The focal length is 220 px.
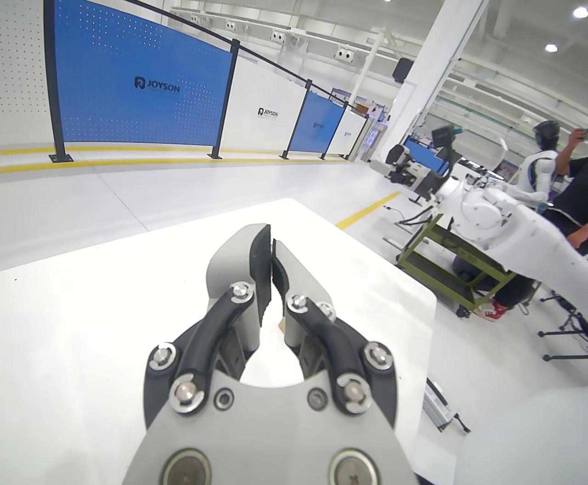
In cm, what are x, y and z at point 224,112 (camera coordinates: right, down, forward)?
(-59.1, -145.4, 236.7)

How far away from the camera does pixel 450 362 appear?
4.318 ft

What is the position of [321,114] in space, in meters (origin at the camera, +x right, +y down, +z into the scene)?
(0.729, -2.208, 3.649)

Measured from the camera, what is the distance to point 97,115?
1568 mm

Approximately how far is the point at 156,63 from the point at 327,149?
11.438 ft

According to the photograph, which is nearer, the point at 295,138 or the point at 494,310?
the point at 494,310

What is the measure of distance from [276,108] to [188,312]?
3.210 metres

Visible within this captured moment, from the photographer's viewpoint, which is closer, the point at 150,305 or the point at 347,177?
the point at 150,305

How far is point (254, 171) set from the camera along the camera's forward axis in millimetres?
2622

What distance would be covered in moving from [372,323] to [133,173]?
1.968 meters

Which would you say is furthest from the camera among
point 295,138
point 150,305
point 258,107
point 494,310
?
point 295,138

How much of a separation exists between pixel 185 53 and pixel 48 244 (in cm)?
180.8

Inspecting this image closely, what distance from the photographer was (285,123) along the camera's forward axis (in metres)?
3.205

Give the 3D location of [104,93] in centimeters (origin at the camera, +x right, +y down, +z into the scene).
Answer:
(-128.7, -112.5, 151.6)

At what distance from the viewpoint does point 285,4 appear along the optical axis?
5.088 metres

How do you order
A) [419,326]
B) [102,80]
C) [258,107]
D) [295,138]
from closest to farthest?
[419,326]
[102,80]
[258,107]
[295,138]

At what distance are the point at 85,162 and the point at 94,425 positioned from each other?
2024 mm

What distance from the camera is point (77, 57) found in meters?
1.279

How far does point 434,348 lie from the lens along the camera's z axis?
1.362 metres

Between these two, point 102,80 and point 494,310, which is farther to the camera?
point 494,310

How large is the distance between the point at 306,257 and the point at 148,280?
361mm

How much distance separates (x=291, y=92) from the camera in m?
2.920

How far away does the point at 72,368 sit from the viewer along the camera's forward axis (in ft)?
0.785
